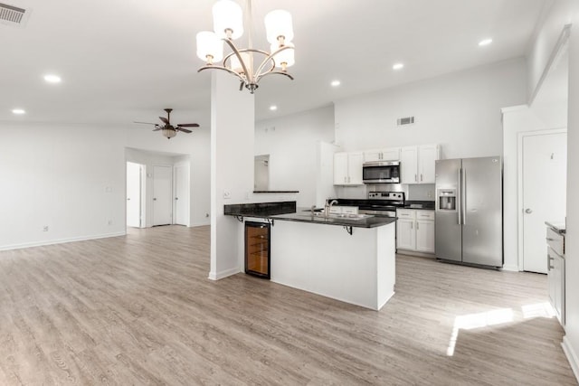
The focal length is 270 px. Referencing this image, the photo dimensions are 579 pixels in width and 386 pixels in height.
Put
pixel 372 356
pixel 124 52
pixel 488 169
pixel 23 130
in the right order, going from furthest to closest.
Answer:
pixel 23 130 > pixel 488 169 > pixel 124 52 > pixel 372 356

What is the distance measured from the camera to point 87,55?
3.53m

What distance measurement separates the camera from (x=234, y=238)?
4.12 metres

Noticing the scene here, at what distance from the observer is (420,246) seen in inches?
195

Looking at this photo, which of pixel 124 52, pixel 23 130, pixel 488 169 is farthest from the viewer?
pixel 23 130

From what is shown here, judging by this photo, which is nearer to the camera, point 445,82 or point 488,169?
point 488,169

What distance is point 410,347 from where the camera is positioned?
2.16m

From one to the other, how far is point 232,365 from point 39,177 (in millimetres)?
7188

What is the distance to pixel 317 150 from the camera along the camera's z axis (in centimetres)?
579

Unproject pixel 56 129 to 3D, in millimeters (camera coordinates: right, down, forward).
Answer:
(-5644, -1534, 6555)

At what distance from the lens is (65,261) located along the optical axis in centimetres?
484

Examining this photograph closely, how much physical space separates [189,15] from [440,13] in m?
2.80

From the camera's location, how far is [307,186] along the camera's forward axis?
7453 mm

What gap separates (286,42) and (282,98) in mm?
4032

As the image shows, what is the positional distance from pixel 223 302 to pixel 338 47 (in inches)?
143

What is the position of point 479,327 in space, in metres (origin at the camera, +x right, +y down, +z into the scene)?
(1.73, 1.23, 2.48)

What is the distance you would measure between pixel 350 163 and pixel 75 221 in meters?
6.95

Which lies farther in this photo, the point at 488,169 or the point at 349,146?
the point at 349,146

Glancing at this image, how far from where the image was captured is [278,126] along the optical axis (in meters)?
8.09

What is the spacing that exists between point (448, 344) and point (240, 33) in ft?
9.67

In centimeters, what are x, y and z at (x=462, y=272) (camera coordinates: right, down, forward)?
(263, 121, 411)

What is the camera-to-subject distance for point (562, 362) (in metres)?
1.98

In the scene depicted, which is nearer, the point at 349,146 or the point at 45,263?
the point at 45,263
